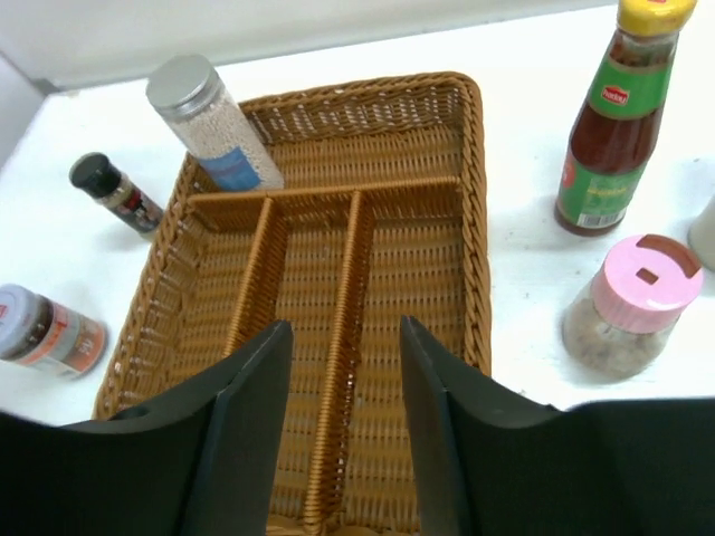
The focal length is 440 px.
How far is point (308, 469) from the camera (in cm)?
32.7
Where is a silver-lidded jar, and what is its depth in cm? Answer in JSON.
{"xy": [187, 92], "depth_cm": 33.2}
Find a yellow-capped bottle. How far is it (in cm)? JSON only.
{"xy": [615, 134], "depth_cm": 26.7}
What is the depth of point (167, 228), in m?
0.412
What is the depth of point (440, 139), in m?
0.433
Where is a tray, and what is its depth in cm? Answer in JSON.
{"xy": [363, 228], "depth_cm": 38.0}
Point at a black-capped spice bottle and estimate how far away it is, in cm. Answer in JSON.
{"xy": [93, 173], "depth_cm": 40.6}
